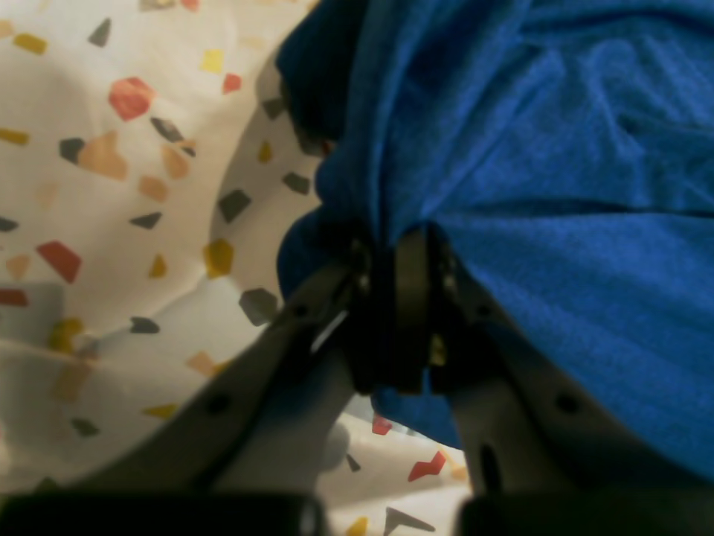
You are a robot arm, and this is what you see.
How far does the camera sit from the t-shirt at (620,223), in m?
About 0.168 meters.
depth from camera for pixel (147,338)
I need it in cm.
About 15.3 centimeters.
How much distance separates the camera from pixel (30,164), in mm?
About 142 millimeters.
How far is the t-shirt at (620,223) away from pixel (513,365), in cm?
About 13.8 centimeters.
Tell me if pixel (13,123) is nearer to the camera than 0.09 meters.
No.
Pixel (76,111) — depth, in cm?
About 14.4 centimeters.
